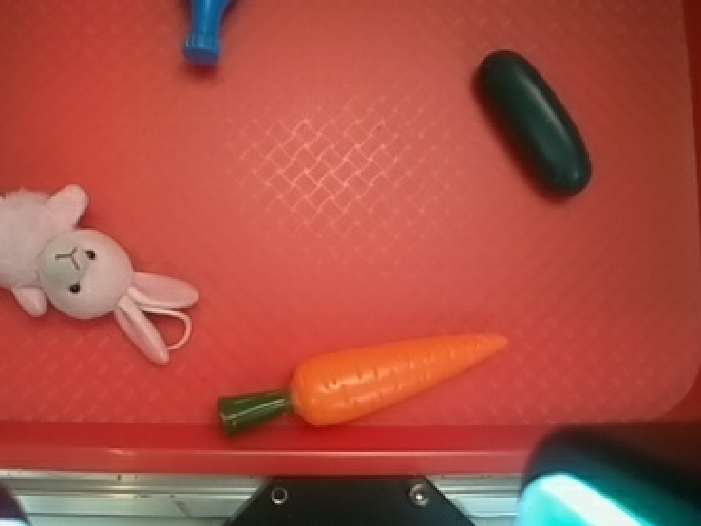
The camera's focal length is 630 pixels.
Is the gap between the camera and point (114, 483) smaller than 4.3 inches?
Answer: no
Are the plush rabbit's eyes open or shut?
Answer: Open
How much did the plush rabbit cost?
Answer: The photo can't show what the plush rabbit cost, so I can't tell.
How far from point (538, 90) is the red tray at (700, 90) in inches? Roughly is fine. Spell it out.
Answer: three inches
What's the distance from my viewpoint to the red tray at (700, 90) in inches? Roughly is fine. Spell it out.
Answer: twelve inches
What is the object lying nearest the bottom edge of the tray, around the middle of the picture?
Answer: It is an orange toy carrot with a green top.
